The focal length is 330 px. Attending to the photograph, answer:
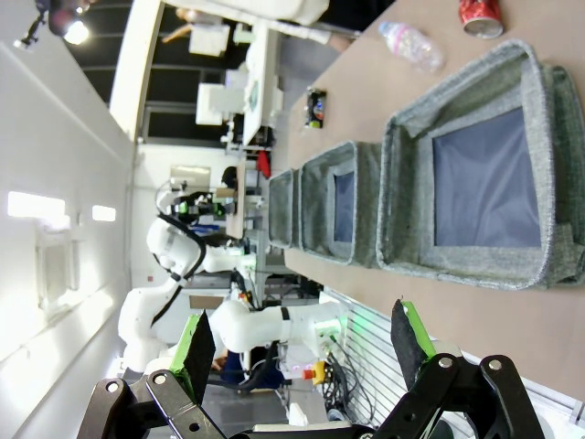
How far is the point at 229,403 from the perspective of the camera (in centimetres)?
426.9

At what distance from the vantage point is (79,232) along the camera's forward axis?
327.3cm

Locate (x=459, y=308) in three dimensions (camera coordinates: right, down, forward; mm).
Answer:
(224, 107, 397)

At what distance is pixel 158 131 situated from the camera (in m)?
5.820

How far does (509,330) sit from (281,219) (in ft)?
2.953

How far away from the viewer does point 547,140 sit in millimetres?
197

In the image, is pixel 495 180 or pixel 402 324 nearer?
pixel 402 324

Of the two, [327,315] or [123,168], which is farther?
[123,168]

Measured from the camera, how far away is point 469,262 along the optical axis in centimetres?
37.3

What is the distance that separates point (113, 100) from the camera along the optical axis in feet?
16.411

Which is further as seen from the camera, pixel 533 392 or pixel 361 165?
pixel 361 165

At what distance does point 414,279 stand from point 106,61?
19.393 feet

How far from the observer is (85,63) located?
4.282 meters

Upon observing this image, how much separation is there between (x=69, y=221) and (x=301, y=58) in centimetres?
332.8

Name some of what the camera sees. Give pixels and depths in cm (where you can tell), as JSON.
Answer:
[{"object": "clear bottle", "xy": [411, 43]}, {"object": "black-silver can", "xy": [317, 108], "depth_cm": 88.3}]

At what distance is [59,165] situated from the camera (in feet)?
8.936

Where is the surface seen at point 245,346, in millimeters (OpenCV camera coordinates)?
(-137, 355, 961)

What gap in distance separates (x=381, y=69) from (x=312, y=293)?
87.33 inches
